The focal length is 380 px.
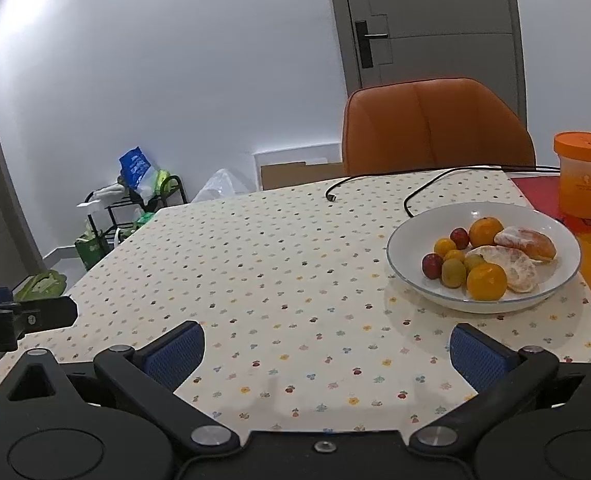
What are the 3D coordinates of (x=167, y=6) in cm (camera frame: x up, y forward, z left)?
(124.8, 173.1, 71.6)

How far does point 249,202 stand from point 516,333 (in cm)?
54.2

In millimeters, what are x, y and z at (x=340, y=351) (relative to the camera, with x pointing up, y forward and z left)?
(-99, 331, -39)

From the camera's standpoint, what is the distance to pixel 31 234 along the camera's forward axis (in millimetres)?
2470

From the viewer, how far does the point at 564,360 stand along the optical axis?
0.249m

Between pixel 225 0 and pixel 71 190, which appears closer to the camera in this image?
pixel 225 0

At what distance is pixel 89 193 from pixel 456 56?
93.84 inches

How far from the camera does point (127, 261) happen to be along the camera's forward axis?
607 mm

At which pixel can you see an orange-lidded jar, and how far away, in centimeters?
(585, 173), 40.9 centimeters

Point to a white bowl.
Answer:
(567, 268)

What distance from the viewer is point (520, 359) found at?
0.272 feet

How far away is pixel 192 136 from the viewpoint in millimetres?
2045

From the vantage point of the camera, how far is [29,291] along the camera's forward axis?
7.513 ft

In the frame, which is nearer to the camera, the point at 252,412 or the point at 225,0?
the point at 252,412

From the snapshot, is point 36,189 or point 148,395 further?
point 36,189

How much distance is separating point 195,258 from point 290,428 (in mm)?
347

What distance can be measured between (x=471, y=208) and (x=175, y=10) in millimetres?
1957

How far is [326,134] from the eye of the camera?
1.905 m

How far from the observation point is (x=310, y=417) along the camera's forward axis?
0.272m
